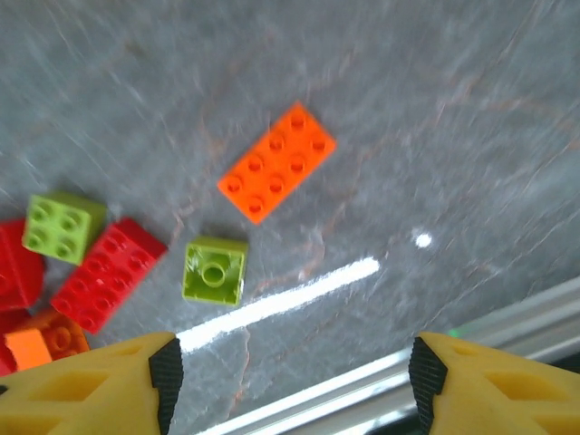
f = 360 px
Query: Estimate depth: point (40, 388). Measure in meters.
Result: About 0.064 meters from the camera.
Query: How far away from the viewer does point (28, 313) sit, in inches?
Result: About 8.7 inches from the camera.
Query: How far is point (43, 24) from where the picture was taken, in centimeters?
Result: Maybe 18.7 centimeters.
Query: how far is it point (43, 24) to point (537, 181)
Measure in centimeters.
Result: They're about 28.7 centimeters apart.
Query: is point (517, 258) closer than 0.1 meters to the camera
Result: no
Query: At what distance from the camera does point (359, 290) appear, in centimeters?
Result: That's 21.9 centimeters.
